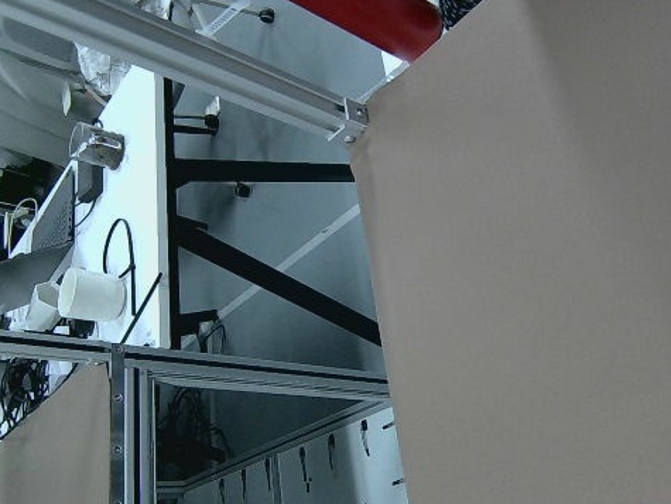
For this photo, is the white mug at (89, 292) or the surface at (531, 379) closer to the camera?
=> Closer: the surface at (531, 379)
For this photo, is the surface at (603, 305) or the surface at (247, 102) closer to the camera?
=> Closer: the surface at (603, 305)
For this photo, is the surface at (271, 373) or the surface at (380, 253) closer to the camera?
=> Closer: the surface at (380, 253)
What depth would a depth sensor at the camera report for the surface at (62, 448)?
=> Estimated at 100.2 centimetres.
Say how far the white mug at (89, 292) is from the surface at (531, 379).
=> 89.3 centimetres or so.
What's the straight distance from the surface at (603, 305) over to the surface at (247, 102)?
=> 33.1 centimetres
